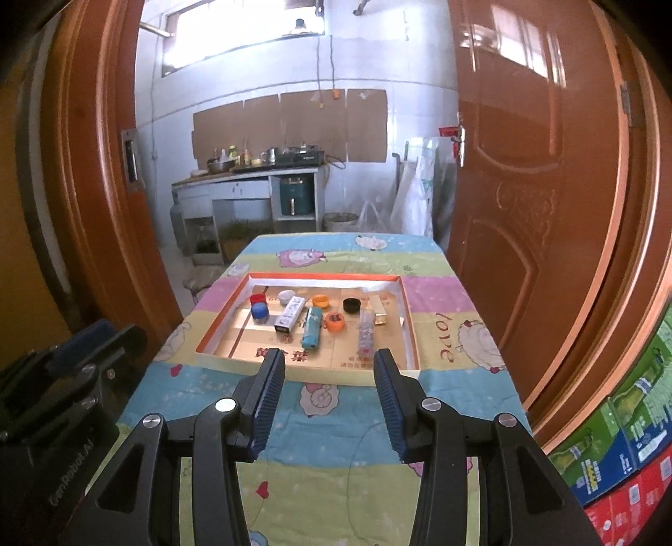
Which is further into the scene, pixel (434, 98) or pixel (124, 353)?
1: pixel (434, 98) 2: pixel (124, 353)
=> 1
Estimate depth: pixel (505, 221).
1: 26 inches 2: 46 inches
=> 1
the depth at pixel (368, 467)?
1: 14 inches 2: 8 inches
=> 2
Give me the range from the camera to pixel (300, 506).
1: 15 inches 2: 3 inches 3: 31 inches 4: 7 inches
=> 4
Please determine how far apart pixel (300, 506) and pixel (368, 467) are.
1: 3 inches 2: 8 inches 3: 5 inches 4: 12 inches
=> 1
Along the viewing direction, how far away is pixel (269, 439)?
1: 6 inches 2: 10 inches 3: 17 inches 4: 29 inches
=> 2
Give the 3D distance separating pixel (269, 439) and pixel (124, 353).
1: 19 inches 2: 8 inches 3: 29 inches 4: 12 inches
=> 2
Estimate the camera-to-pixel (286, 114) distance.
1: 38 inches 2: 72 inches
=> 2
